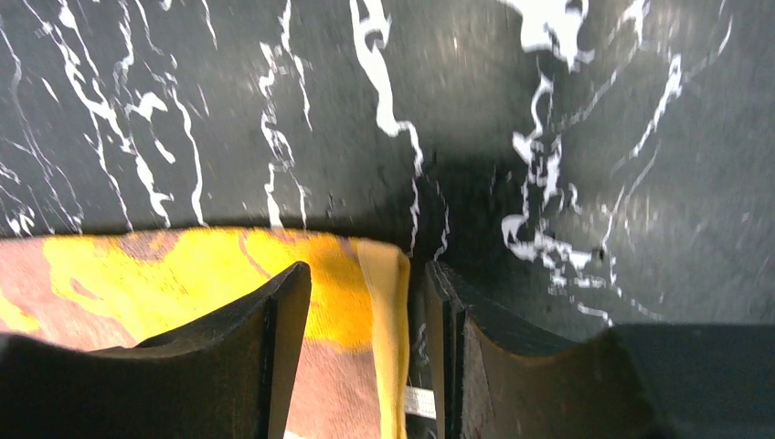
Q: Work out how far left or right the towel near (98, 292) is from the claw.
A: 15.6 centimeters left.
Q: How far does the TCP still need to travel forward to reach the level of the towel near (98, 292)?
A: Around 3.3 centimeters.
